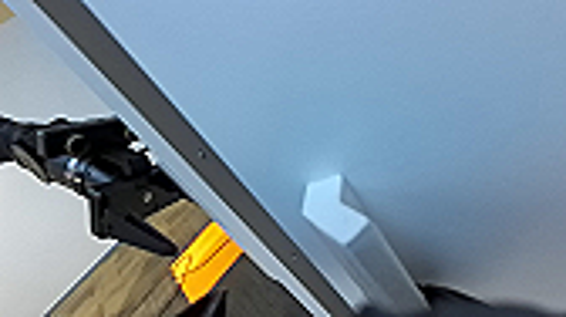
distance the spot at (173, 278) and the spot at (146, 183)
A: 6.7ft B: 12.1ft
A
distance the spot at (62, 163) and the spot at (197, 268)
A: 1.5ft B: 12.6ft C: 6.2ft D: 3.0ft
C
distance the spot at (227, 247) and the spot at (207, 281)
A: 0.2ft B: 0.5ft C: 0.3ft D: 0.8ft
D
